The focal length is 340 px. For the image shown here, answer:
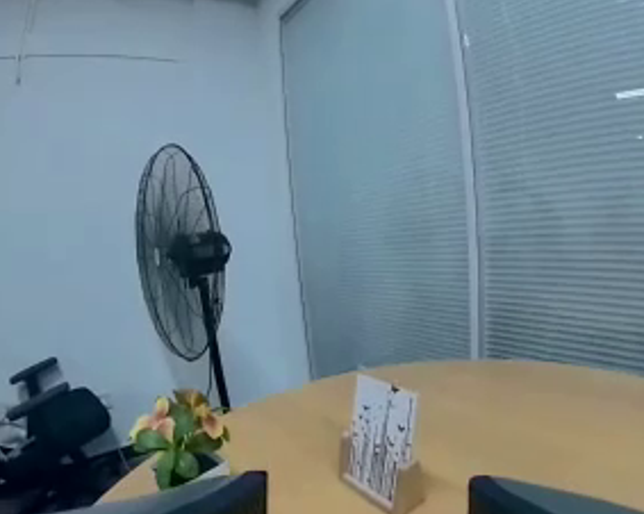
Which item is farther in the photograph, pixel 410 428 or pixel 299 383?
pixel 299 383

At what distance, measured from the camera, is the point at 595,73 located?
0.65 meters

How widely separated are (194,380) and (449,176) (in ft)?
5.05

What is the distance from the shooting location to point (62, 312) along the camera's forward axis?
1413 mm

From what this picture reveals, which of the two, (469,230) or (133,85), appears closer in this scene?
(469,230)

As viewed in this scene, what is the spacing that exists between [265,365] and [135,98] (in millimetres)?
1532

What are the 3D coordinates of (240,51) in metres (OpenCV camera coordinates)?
(-0.483, -1.179, 1.887)

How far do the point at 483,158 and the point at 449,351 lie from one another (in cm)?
63.5

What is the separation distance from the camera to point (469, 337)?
3.297 ft

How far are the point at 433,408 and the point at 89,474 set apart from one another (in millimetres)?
1741

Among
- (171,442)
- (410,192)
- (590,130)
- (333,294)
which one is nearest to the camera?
(171,442)

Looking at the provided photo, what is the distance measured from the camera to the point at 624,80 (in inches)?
23.43

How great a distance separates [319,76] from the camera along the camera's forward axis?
1530 millimetres

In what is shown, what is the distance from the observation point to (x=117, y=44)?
156.5 cm

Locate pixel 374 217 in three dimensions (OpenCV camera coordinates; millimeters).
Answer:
(199, -157, 1329)

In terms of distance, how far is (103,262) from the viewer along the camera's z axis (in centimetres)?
152.1

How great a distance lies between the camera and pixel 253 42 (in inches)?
75.85

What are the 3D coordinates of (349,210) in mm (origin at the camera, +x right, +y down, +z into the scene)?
(111, -196, 1445)

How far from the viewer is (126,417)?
151.0 centimetres

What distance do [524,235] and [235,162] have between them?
1484 millimetres

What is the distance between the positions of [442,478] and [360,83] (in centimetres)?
137.1

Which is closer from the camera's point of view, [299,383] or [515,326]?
[515,326]

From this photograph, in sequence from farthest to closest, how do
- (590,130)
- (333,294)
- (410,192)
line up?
(333,294) > (410,192) > (590,130)
